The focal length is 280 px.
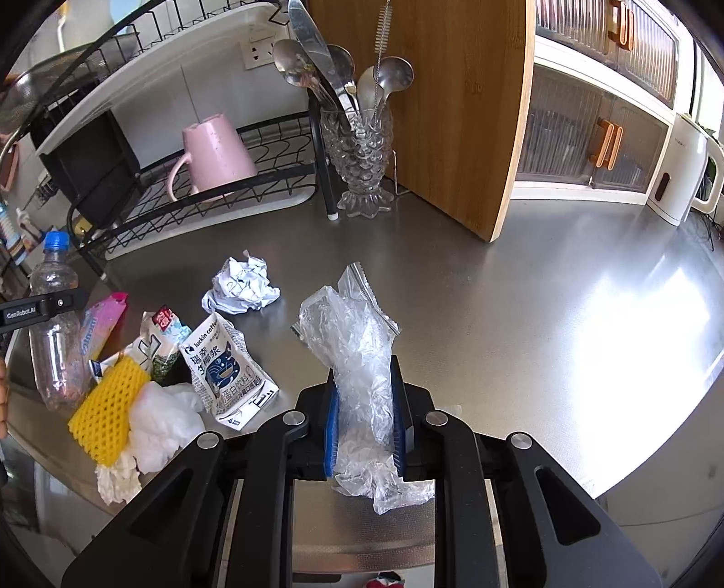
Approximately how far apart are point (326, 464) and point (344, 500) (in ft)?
0.386

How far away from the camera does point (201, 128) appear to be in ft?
0.804

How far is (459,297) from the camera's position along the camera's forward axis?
9.24 inches

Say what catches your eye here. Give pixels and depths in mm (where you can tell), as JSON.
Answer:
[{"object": "crumpled clear plastic bag", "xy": [357, 354]}, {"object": "upright wooden board", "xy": [435, 113], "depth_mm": 229}]

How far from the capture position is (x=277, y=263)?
28.1 centimetres

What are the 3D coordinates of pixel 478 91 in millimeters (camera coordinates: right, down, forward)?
(98, -170, 173)

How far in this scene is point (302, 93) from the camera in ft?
1.278

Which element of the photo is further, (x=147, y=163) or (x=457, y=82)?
(x=147, y=163)

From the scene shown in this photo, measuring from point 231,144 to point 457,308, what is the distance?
1.031 feet

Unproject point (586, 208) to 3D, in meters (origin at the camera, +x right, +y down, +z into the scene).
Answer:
(0.340, -0.130, 0.308)

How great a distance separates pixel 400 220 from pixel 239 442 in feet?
0.919

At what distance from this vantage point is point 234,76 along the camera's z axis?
338mm

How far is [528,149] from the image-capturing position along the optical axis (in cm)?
26.8

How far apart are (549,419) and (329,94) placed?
1.065 feet

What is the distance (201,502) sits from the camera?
0.041 metres

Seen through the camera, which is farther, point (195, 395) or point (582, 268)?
point (582, 268)

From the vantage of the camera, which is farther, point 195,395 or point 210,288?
point 210,288

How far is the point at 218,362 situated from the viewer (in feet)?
0.612
